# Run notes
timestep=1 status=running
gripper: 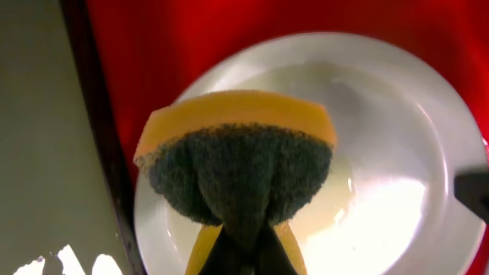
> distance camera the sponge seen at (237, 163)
0.074 m.
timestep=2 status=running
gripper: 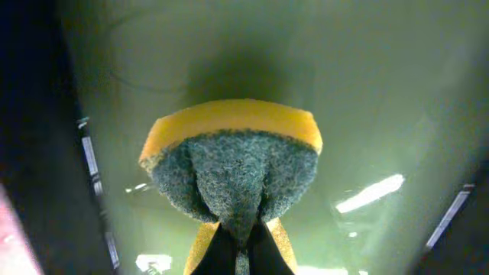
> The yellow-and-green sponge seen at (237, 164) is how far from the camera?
The yellow-and-green sponge seen at (237, 164) sits about 0.067 m away.
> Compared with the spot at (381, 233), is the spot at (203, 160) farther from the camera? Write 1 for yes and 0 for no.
0
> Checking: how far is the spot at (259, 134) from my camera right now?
Somewhere near 0.065 m.
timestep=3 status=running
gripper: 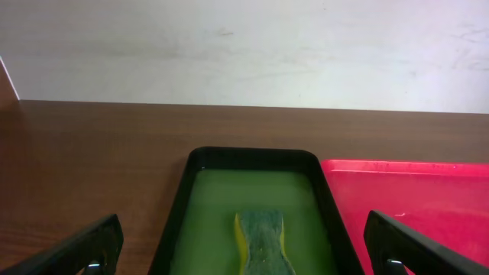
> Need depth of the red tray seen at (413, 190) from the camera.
I'd say 0.369 m.
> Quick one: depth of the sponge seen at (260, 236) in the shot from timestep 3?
Looks like 0.254 m.
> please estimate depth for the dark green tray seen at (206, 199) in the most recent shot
0.334 m or so.
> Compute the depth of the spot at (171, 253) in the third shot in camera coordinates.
Maybe 0.250 m.
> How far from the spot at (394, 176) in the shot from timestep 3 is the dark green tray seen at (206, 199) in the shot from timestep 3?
Estimated: 0.299 m.
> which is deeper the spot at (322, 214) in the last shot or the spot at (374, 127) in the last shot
The spot at (374, 127) in the last shot, it's more distant.
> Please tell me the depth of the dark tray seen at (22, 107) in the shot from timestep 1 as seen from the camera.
Close to 0.148 m.
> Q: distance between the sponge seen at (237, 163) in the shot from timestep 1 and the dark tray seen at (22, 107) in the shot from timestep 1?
0.140 m or so.
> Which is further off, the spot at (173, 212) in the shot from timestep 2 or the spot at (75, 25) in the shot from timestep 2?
My answer is the spot at (173, 212) in the shot from timestep 2.
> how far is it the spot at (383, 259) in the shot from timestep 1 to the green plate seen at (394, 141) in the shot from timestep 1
Roughly 0.079 m in a straight line.
